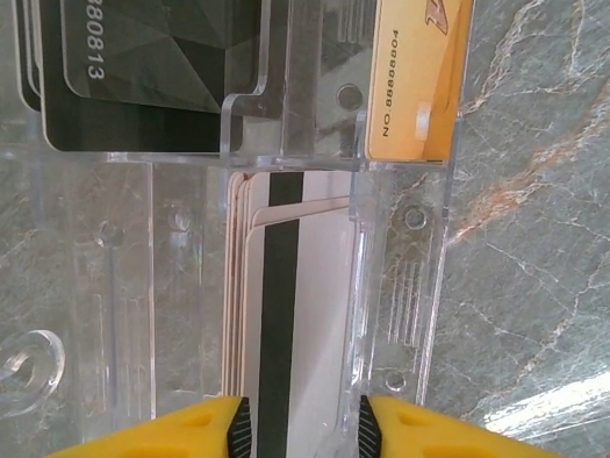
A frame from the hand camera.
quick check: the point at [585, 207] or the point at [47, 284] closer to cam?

point at [585, 207]

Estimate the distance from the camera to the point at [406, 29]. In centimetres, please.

11.1

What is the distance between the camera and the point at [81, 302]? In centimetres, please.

18.8

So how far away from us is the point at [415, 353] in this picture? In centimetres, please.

16.8

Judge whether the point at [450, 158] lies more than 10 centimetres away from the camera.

yep

